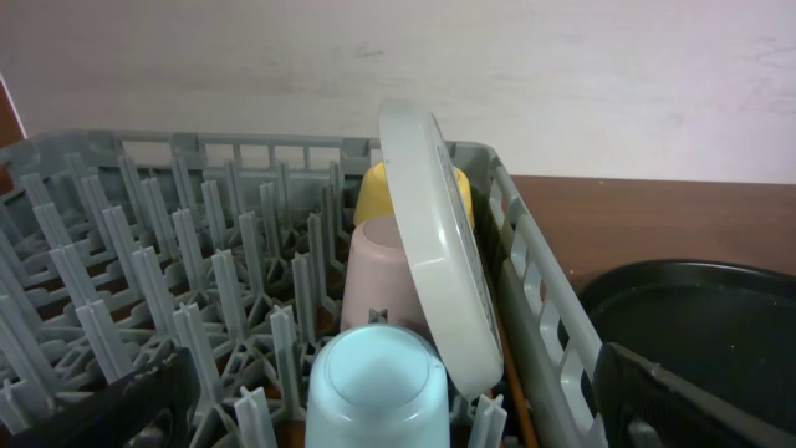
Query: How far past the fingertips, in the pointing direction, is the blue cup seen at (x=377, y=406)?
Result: 3.7 cm
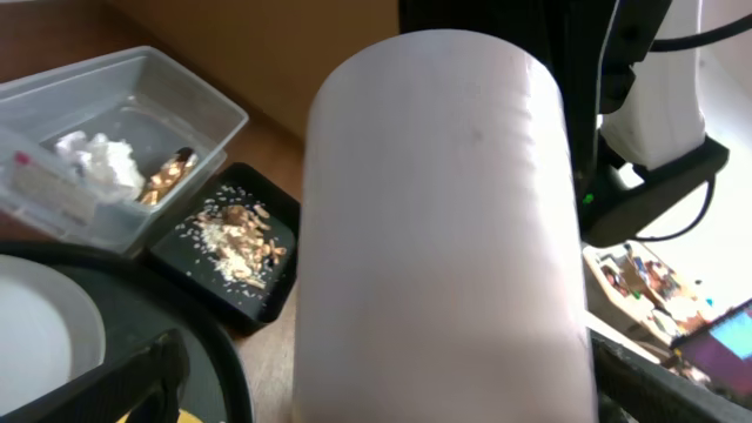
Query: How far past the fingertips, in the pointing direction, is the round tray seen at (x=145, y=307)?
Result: 26.0 cm
